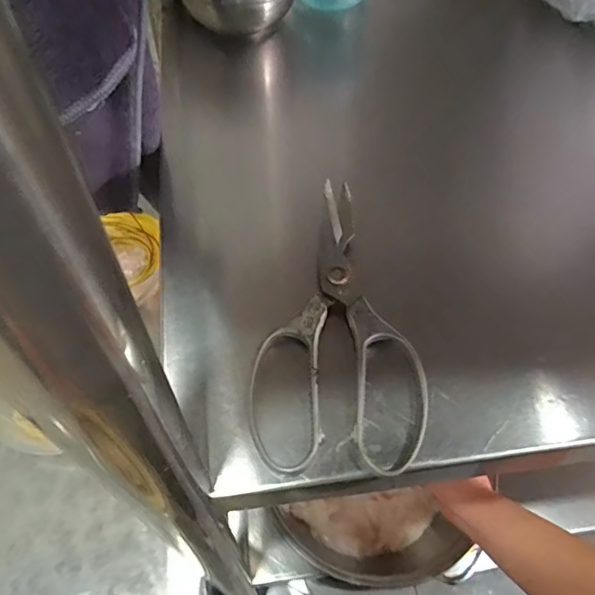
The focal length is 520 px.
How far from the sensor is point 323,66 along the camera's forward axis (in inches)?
23.03

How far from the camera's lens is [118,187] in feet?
1.30

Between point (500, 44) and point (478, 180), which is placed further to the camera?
point (478, 180)

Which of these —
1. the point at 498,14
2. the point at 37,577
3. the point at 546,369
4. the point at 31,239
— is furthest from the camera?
the point at 546,369

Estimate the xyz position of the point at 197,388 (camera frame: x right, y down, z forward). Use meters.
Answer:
(-0.120, 0.109, 0.628)

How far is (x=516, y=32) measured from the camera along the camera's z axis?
0.56m

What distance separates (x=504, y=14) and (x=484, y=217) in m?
0.30

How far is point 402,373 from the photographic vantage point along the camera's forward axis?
0.995 feet

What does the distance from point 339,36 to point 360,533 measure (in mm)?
574

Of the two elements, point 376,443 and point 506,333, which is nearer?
point 376,443

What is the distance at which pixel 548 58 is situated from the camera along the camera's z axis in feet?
1.81

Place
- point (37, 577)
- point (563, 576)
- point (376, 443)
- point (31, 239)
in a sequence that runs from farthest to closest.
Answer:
point (37, 577) > point (563, 576) > point (376, 443) > point (31, 239)

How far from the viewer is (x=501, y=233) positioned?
2.597ft

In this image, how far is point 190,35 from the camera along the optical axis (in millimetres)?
517

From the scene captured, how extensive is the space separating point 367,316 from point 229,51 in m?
0.35

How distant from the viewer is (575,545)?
44.1 cm

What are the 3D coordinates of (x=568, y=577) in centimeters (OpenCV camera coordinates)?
(21.8, 22.6, 42.2)

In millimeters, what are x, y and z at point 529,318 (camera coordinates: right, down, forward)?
(380, 34, 860)

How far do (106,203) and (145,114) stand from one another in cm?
7.5

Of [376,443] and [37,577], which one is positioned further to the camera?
[37,577]

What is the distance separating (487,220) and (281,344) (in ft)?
1.93

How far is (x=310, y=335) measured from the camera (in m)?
0.30

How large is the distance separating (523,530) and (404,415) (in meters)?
0.26
